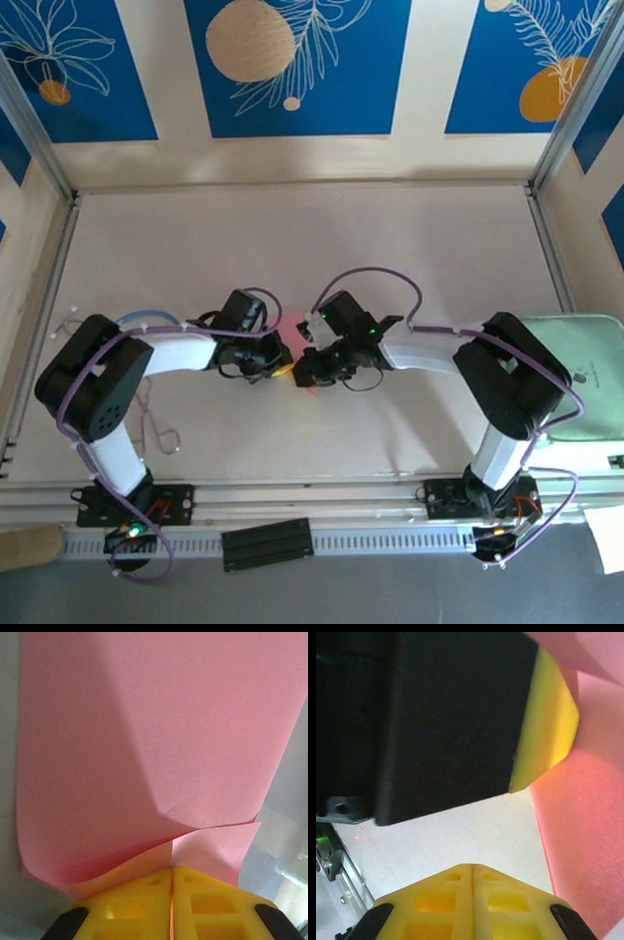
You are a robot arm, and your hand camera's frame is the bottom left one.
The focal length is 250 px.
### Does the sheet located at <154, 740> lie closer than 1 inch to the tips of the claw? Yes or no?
No

